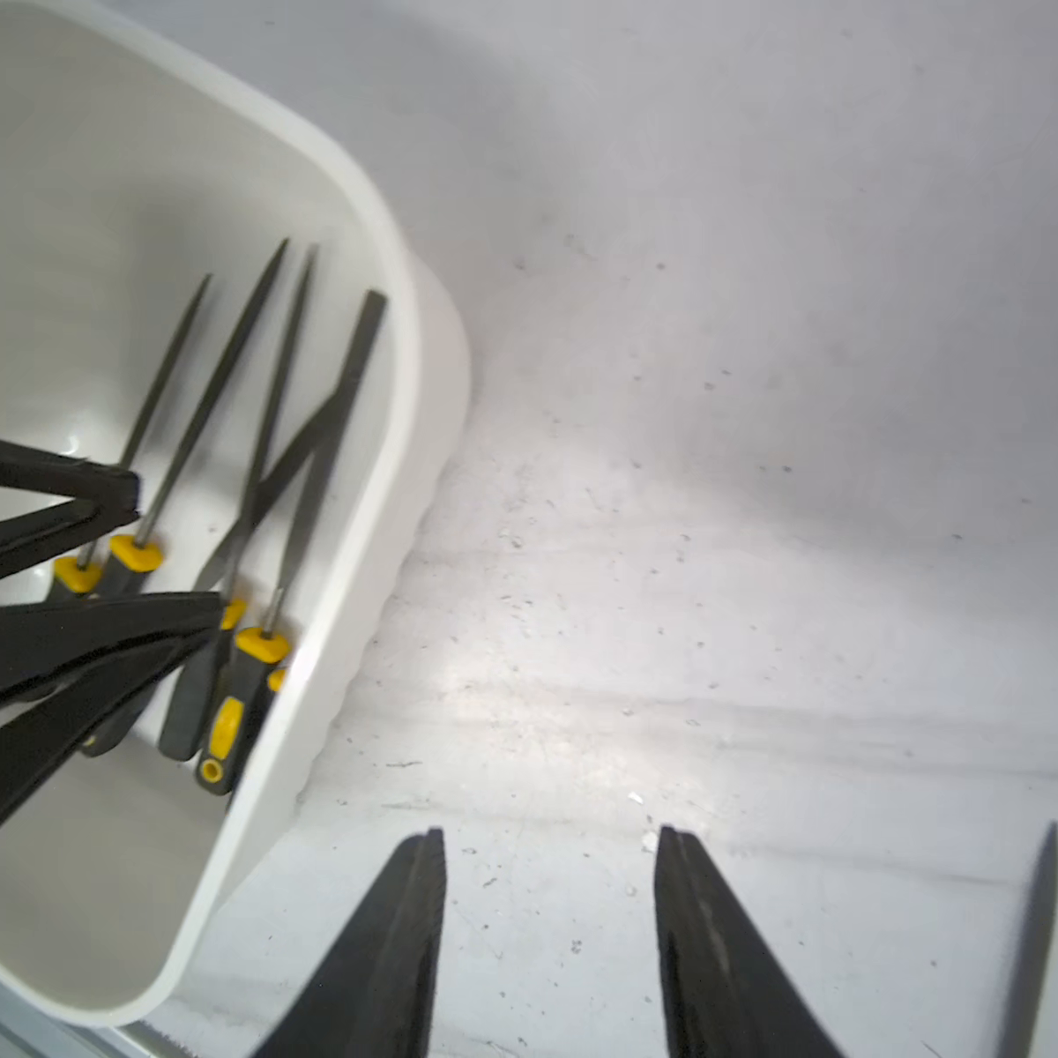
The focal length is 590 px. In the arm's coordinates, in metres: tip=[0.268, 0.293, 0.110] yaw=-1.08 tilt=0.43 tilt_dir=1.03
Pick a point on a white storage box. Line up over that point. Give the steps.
White storage box: at (103, 875)
Spot straight below the gripper: (628, 669)
Error right in the picture ≈ -0.180 m
Error up in the picture ≈ -0.074 m
Picture right, in the arm's axes = (cos(yaw), sin(yaw)) = (cos(-1.08), sin(-1.08)) = (0.471, -0.882)
Picture up, in the arm's axes = (-sin(yaw), cos(yaw)) = (0.882, 0.471)
Move = error right · picture right + error up · picture up = -0.180 · (0.471, -0.882) + (-0.074) · (0.882, 0.471) = (-0.150, 0.124) m
New position = tip + move = (0.268, 0.293) + (-0.150, 0.124) = (0.118, 0.417) m
Distance to move = √((-0.150)² + 0.124²) = 0.195 m
Lined up before moving (within 0.02 m)? 0.195 ≥ 0.02, so no
